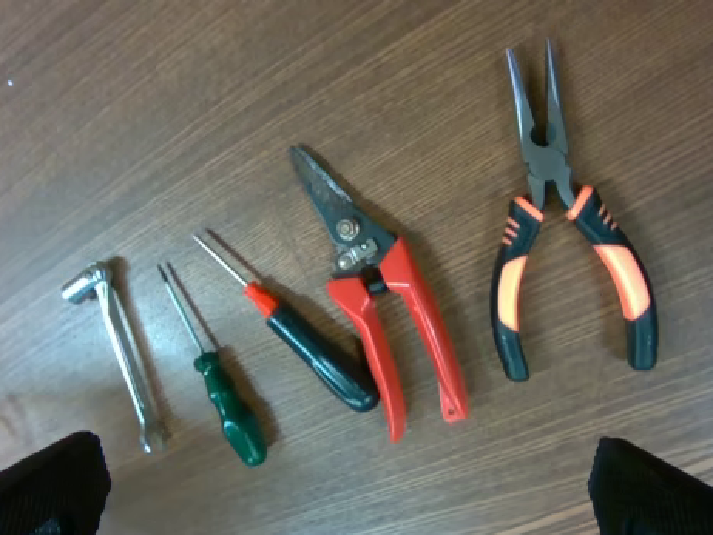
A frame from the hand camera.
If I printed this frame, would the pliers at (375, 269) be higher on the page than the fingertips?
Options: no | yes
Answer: yes
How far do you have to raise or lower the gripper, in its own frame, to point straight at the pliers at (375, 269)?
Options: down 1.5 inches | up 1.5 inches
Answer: down 1.5 inches
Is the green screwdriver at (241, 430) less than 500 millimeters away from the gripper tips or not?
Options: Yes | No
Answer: Yes
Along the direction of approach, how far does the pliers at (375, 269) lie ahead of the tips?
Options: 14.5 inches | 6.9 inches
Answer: 6.9 inches
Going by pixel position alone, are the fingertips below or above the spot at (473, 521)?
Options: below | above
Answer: above
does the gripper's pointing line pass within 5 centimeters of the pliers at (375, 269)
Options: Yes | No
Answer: Yes
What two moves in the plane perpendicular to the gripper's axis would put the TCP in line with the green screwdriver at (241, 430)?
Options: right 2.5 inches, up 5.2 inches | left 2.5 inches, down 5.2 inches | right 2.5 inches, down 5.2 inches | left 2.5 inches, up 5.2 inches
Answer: left 2.5 inches, down 5.2 inches
